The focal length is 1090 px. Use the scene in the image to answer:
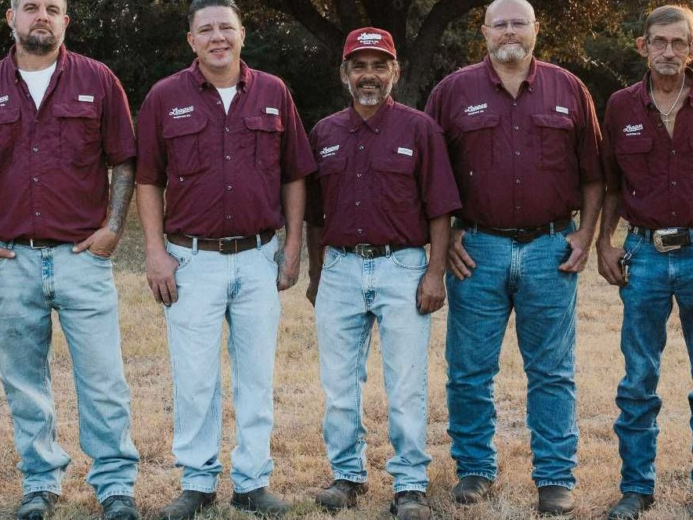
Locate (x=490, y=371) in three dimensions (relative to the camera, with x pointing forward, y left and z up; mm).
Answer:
(4915, -649, -502)

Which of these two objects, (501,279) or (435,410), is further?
(435,410)

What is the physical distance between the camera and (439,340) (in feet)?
28.6

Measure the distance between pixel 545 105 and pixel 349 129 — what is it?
860 millimetres

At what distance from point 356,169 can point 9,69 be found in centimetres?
152

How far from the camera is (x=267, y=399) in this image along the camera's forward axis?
483cm

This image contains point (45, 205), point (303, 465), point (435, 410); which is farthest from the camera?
point (435, 410)

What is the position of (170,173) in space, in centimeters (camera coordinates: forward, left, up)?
(470, 75, 37)

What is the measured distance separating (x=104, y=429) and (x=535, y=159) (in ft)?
7.22

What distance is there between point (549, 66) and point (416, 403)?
1.61 metres

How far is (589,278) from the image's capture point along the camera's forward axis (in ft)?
40.1

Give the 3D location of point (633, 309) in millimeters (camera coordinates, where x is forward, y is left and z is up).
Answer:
(4678, -1235, -214)

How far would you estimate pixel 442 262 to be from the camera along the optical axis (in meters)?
4.77

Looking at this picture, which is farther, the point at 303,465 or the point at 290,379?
the point at 290,379

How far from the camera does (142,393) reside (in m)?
7.11

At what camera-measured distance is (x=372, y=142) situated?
186 inches

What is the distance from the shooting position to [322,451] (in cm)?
584

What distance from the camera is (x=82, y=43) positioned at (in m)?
31.1

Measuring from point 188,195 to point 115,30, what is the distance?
27240 mm

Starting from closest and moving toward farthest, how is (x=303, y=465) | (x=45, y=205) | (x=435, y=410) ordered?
(x=45, y=205)
(x=303, y=465)
(x=435, y=410)

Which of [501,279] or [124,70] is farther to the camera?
[124,70]

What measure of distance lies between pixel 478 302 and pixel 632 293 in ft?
2.16

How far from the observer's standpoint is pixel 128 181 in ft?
15.6
